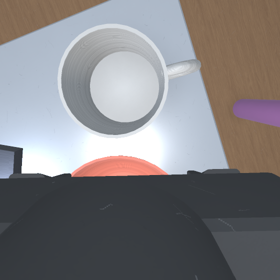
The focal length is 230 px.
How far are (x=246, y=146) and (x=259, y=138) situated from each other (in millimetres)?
73

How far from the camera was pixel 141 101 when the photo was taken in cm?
27.8

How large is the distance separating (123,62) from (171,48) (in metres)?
0.059

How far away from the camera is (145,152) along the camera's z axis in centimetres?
29.4

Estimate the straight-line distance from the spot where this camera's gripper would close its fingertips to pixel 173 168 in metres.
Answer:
0.144

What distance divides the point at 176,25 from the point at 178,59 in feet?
0.127

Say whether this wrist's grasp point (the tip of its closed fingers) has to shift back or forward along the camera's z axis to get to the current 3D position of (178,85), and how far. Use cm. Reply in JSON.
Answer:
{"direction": "forward", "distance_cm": 11.3}

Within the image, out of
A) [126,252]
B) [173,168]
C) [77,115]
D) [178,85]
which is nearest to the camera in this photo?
[126,252]

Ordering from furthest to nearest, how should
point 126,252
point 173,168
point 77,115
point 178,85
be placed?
1. point 173,168
2. point 178,85
3. point 77,115
4. point 126,252

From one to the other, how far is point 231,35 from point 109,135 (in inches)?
41.02

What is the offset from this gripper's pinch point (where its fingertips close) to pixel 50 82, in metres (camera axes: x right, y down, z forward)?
(-0.104, -0.098, 0.117)

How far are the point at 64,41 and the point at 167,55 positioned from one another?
12.5 cm

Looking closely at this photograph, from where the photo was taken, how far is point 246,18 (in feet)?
3.275

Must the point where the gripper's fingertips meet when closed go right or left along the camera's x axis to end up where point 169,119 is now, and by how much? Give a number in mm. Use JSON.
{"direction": "right", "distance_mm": 46}

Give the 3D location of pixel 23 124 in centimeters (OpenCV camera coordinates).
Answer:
(-15.1, -2.0, 29.3)

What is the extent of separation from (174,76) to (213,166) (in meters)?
0.129

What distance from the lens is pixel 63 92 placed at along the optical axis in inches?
7.38

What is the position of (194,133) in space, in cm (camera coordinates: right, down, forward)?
(7.0, -0.9, 28.7)

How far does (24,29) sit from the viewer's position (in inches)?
40.90

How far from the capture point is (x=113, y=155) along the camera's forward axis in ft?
0.973

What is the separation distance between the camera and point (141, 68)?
0.270 m

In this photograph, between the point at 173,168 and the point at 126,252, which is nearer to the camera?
the point at 126,252

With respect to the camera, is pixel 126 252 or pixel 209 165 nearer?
pixel 126 252

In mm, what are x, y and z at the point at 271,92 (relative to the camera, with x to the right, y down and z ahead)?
(615, -224, 1055)

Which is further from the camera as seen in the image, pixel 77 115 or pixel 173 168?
pixel 173 168

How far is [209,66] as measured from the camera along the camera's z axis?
104.2 cm

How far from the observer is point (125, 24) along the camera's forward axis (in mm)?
266
